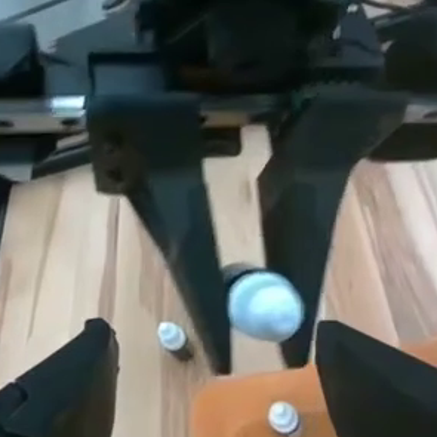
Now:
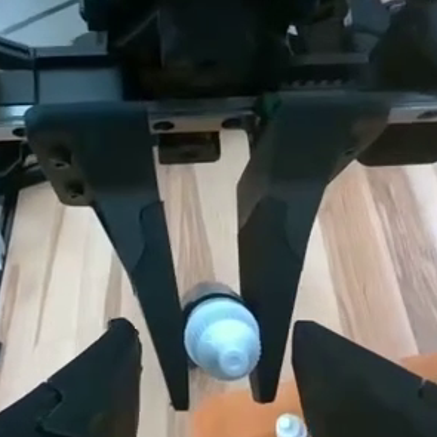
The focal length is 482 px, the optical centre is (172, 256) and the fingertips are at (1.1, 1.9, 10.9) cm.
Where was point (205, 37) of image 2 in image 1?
[250, 39]
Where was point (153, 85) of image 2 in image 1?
[192, 81]
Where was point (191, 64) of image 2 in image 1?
[234, 63]
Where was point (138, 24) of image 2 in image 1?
[189, 24]
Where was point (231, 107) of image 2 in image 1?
[258, 104]
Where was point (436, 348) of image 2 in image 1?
[415, 339]
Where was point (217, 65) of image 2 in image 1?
[256, 65]
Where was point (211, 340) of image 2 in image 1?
[261, 305]
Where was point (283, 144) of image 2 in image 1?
[313, 136]
